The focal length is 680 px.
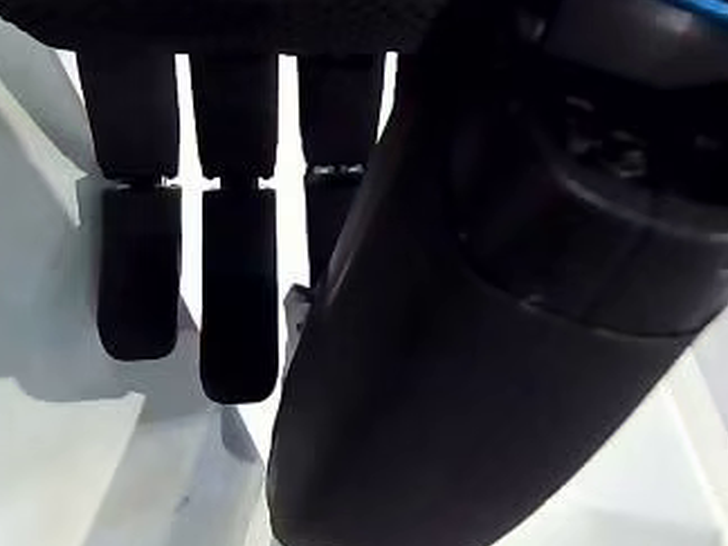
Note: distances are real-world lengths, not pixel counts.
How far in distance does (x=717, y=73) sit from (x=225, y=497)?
143mm

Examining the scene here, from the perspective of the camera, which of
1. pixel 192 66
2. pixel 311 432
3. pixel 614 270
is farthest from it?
pixel 192 66

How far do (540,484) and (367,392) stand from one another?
0.69 inches

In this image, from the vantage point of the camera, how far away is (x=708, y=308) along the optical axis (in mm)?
47

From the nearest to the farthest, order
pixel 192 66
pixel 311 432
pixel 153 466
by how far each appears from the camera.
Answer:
pixel 311 432, pixel 192 66, pixel 153 466

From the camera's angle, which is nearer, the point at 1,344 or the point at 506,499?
the point at 506,499

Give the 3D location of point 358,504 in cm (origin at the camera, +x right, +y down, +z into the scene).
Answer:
(-0.1, 2.3, 6.7)

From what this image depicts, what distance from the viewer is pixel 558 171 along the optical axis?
0.042m

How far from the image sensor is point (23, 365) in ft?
0.438

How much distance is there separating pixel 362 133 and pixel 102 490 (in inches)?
3.50

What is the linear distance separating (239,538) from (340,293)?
12.0 cm

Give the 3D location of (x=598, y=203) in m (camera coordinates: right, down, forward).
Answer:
(0.014, -0.004, 0.042)

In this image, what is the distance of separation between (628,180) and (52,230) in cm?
13.5

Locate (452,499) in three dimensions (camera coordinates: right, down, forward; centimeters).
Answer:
(0.8, 2.1, 6.3)

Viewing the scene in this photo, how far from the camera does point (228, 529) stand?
0.519 feet

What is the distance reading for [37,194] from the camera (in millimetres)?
148

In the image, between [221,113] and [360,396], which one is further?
[221,113]

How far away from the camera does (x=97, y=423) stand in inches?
5.57

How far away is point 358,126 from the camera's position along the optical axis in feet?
0.426

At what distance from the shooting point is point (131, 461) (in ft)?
0.474

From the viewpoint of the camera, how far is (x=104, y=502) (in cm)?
13.8
